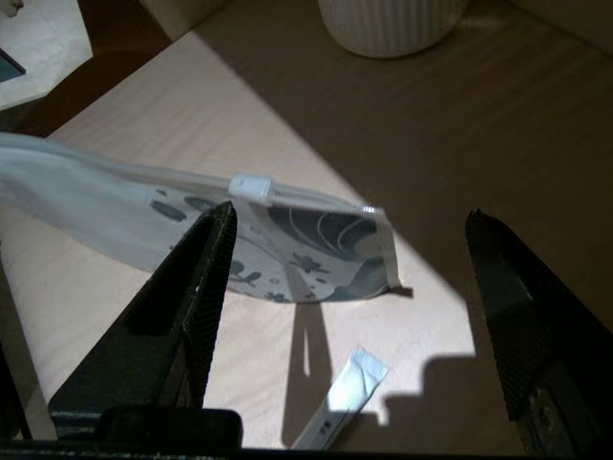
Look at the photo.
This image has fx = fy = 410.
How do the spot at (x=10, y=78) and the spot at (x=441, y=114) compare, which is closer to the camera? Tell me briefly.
Pretty sure it's the spot at (x=441, y=114).
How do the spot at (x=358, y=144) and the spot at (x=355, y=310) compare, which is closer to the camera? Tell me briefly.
Pretty sure it's the spot at (x=355, y=310).
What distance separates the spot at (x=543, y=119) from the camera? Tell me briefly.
Close to 20.3 centimeters.
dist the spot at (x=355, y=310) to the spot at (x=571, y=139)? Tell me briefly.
The distance is about 13.4 centimeters.
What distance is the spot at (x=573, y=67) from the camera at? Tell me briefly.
It's roughly 21.0 centimeters from the lens.
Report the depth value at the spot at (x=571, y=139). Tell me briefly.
19.4 centimeters or so.
